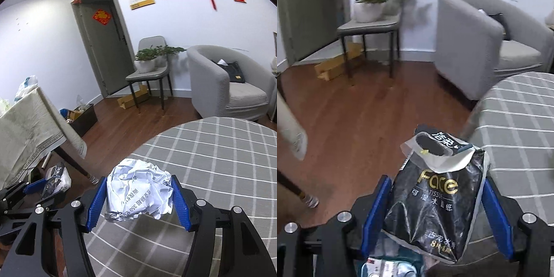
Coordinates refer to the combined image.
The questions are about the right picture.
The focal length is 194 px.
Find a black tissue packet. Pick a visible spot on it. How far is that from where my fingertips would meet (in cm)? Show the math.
Where the fingertips would meet: at (435, 180), depth ~ 13.1 cm
Black tissue packet: at (434, 202), depth ~ 9.9 cm
Forward = object depth - fingertip depth = 9.9 - 13.1 = -3.2 cm
Right of the fingertips ~ 0.0 cm
Down from the fingertips ~ 0.4 cm
Straight-line distance = sqrt(forward**2 + right**2 + down**2) = sqrt((-3.2)**2 + 0.0**2 + 0.4**2) = 3.2 cm
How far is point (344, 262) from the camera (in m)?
0.048
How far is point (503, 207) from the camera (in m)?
0.086
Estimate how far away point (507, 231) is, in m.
0.071
